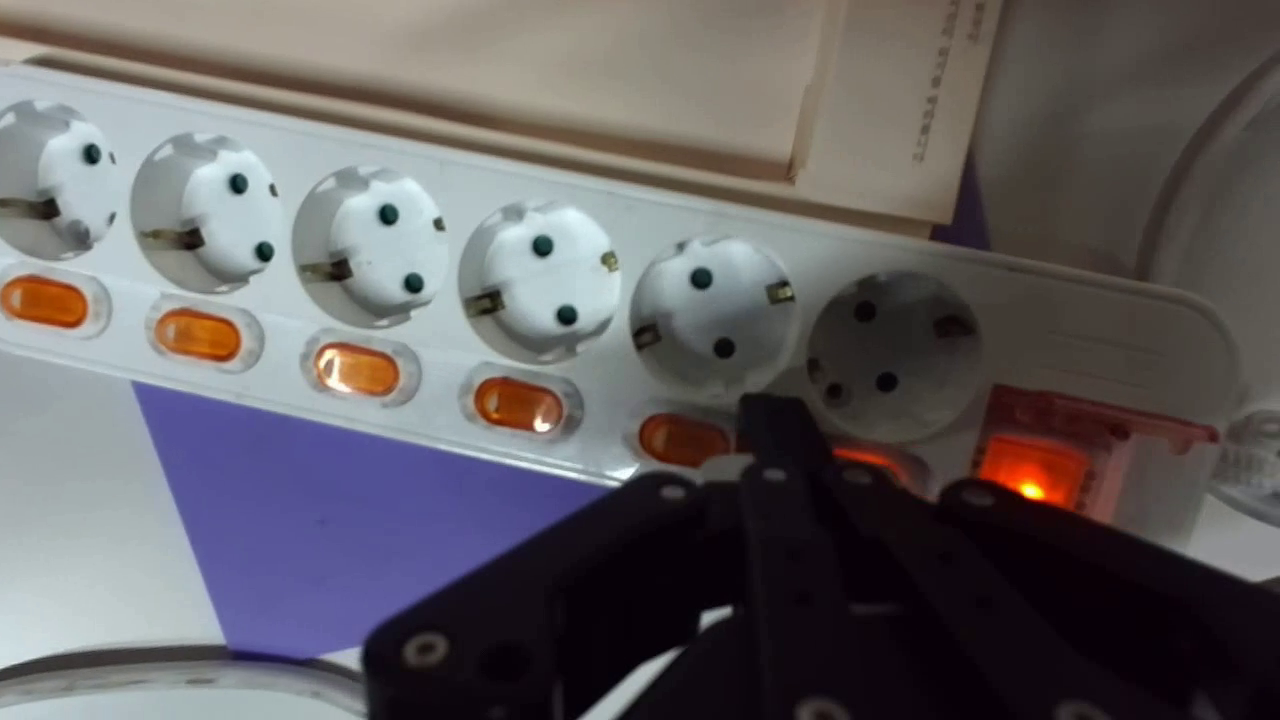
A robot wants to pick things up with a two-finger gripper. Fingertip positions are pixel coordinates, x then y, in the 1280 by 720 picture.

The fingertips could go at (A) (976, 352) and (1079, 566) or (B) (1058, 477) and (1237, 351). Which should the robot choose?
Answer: B

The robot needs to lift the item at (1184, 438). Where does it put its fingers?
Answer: [[1060, 419], [1229, 412]]

